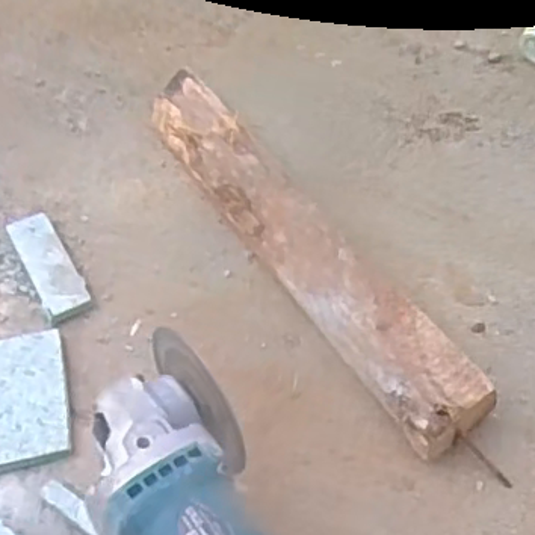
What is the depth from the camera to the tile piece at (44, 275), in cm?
66.1
